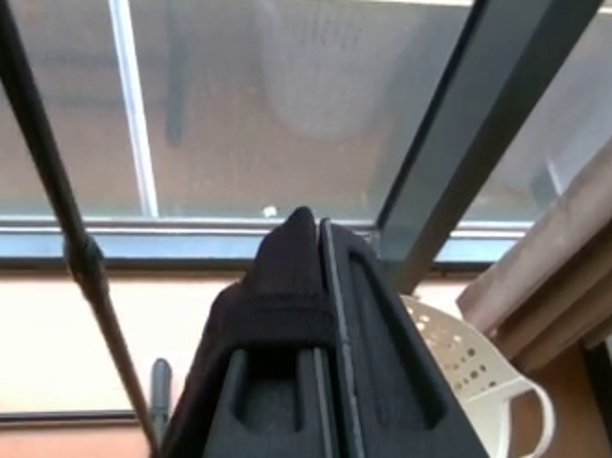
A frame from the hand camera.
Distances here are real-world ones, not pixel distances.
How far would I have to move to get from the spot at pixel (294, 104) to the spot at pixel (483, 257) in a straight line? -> 2.2 ft
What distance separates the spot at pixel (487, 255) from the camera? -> 4.9 ft
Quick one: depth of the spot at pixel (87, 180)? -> 4.2 ft
